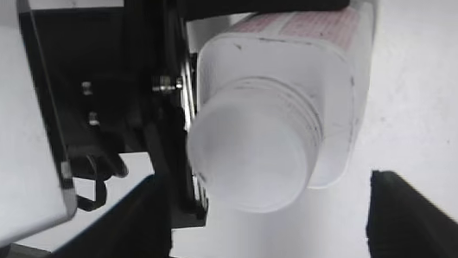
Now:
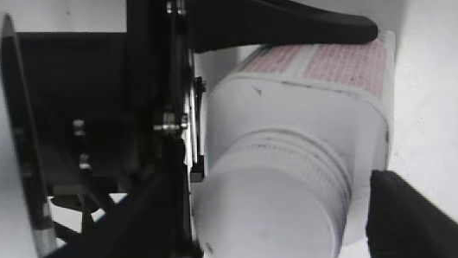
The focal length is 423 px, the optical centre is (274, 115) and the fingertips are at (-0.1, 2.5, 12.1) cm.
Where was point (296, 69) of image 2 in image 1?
[273, 29]
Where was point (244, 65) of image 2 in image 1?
[229, 29]
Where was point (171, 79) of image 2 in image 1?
[166, 47]
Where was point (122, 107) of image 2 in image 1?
[123, 69]
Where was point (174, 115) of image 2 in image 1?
[170, 77]
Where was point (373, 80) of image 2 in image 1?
[341, 36]
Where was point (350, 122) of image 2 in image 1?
[319, 69]
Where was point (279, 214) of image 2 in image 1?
[259, 141]
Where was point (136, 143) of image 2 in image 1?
[138, 102]
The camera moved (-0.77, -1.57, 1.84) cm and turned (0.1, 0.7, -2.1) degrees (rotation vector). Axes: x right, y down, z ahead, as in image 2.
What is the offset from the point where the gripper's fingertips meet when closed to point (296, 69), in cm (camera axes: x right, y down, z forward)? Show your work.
In image 1: (273, 29)
Lens distortion: small
Without the rotation = (273, 29) rotated by (-0.1, -0.7, 2.1) degrees = (271, 30)
Disparity in y = 30 - 69 = -39 px
Pixels from centre = 30 - 115 = -85 px
Depth = (focal length · move down - pixels from centre · move ahead) / disparity = (423 · (-1.57) - (-85) · 1.84) / (-39) = (-664.11 - (-156.4)) / (-39) = -507.71 / (-39) = 13.0 cm
Right of the camera = (x - centre x) · depth / focal length = (296 - 274) · 13.0 / 423 = 0.7 cm
Down from the camera = (y - centre y) · depth / focal length = (69 - 115) · 13.0 / 423 = -1.4 cm
From the fingertips = (right, down, depth) - fingertips = (0.7, -1.4, 13.0) - (-0.1, 2.5, 12.1) = (0.8, -3.9, 0.9) cm
Between the fingers? no
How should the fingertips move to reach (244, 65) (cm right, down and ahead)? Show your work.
In image 1: (229, 29)
Lens distortion: small
Without the rotation = (229, 29) rotated by (-0.1, -0.7, 2.1) degrees = (227, 28)
Disparity in y = 28 - 65 = -37 px
Pixels from centre = 28 - 115 = -87 px
Depth = (focal length · move down - pixels from centre · move ahead) / disparity = (423 · (-1.57) - (-87) · 1.84) / (-37) = (-664.11 - (-160.08)) / (-37) = -504.03 / (-37) = 13.6 cm
Right of the camera = (x - centre x) · depth / focal length = (244 - 274) · 13.6 / 423 = -1.0 cm
Down from the camera = (y - centre y) · depth / focal length = (65 - 115) · 13.6 / 423 = -1.6 cm
From the fingertips = (right, down, depth) - fingertips = (-1.0, -1.6, 13.6) - (-0.1, 2.5, 12.1) = (-0.9, -4.1, 1.5) cm
Between the fingers? no
